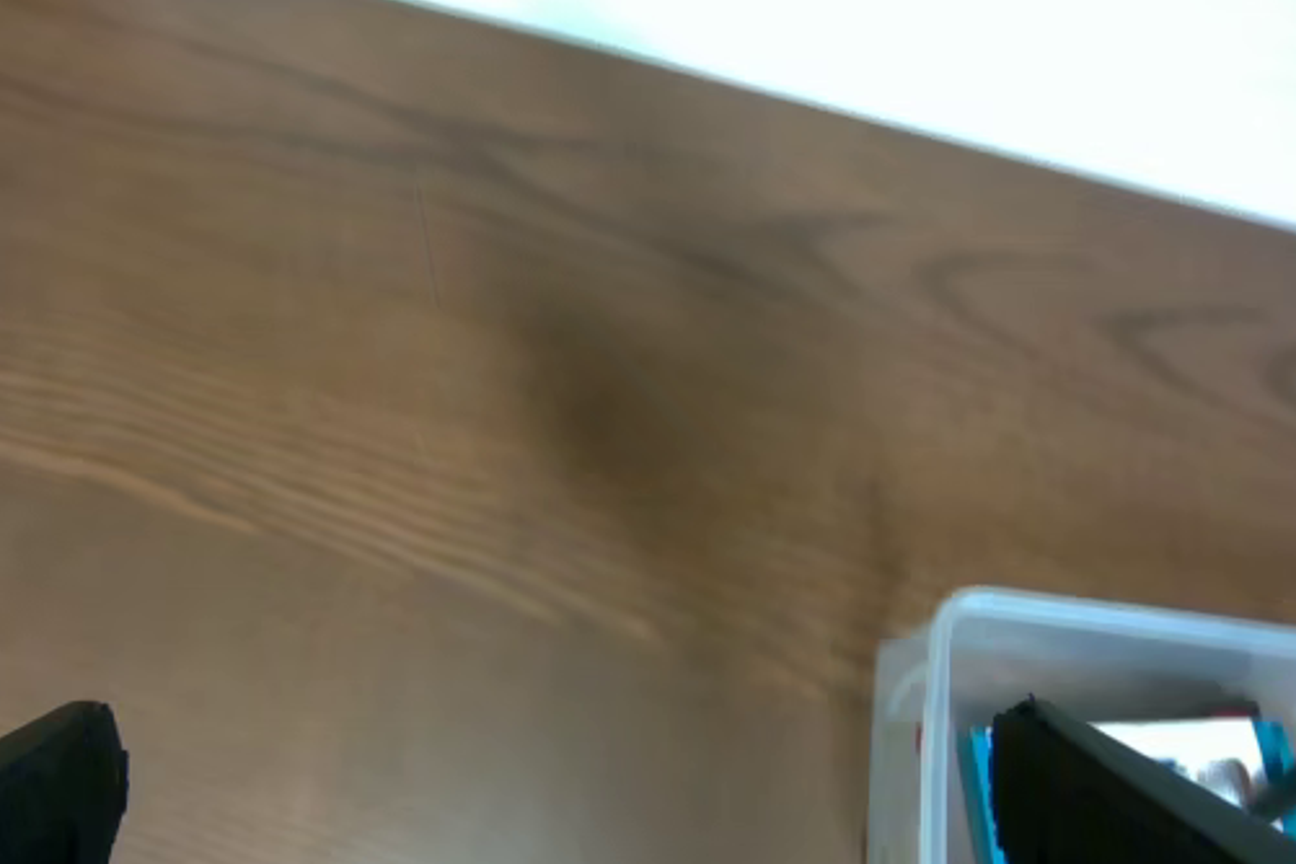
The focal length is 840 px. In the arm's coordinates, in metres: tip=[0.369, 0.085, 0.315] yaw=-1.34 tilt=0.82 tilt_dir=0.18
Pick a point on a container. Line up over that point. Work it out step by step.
Container: at (1129, 663)
Where the gripper would land: (541, 752)
Offset right in the image ≈ 0.274 m
Offset up in the image ≈ 0.039 m
Image right, in the arm's axes = (cos(yaw), sin(yaw)) = (cos(-1.34), sin(-1.34)) = (0.229, -0.973)
Image up, in the arm's axes = (-sin(yaw), cos(yaw)) = (0.973, 0.229)
Move = offset right · image right + offset up · image up = 0.274 · (0.229, -0.973) + 0.039 · (0.973, 0.229) = (0.101, -0.258) m
Target = tip + move = (0.369, 0.085) + (0.101, -0.258) = (0.470, -0.173) m
Distance to move = √(0.101² + (-0.258)²) = 0.277 m
Lined up before the move (within 0.02 m)? 0.277 ≥ 0.02, so no
